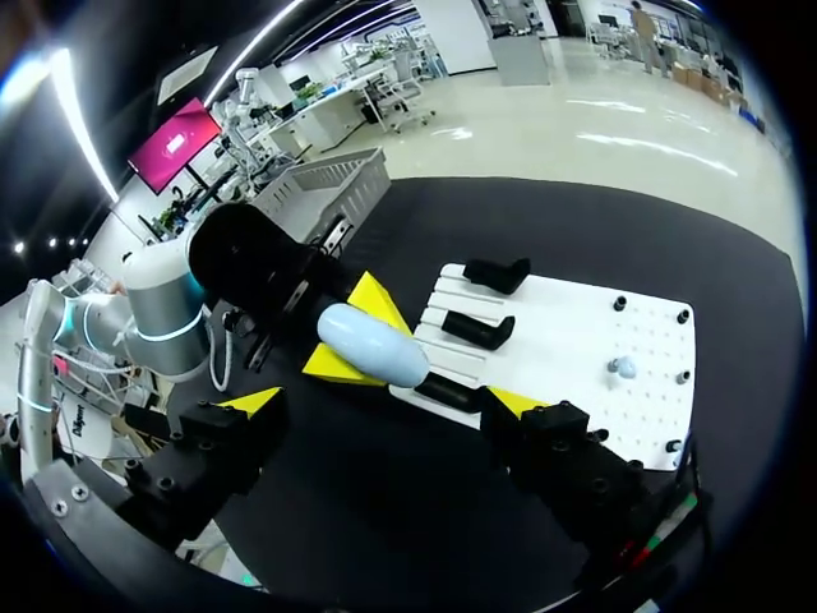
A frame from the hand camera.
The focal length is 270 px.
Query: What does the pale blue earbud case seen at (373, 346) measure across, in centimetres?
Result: 2.3
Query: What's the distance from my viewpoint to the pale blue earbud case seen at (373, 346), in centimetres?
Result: 10.7
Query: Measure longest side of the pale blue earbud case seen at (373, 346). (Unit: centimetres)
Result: 5.4
